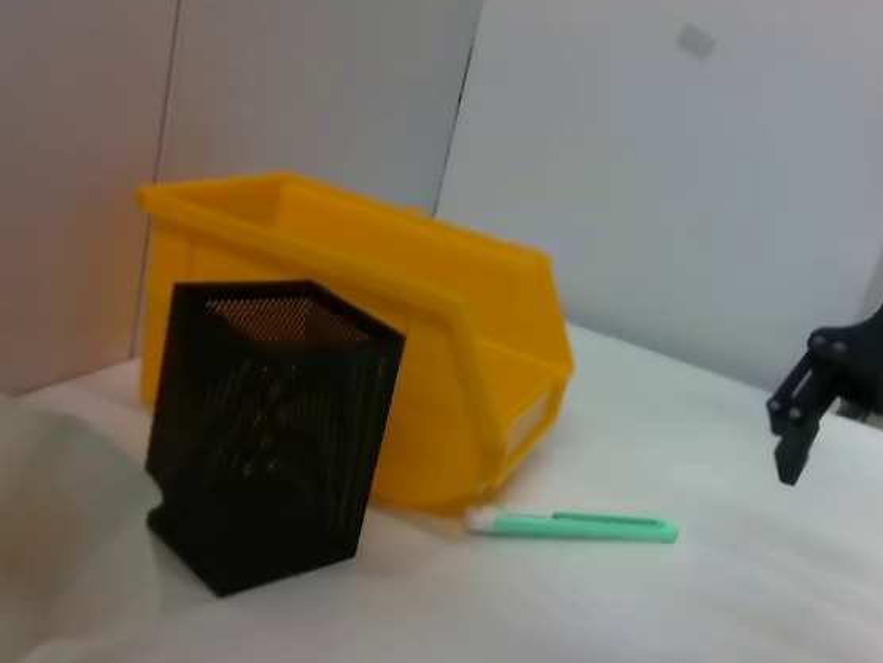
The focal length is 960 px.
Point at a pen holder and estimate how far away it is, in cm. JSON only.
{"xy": [277, 383], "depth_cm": 37.0}
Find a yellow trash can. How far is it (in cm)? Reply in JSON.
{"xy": [470, 450], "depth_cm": 46.9}
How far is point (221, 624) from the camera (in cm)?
38.0
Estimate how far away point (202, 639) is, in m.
0.369
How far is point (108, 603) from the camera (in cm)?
31.8
